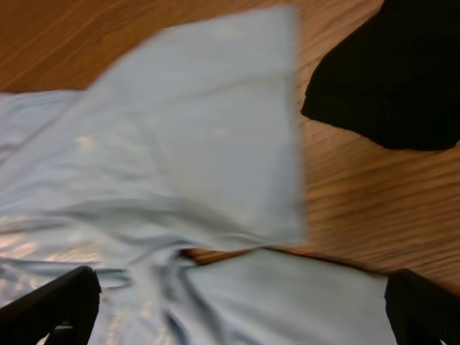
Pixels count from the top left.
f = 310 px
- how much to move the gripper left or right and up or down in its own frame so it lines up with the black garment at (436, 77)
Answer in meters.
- 0.134 meters to the right / 0.040 meters up
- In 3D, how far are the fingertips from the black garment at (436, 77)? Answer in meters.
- 0.206 meters
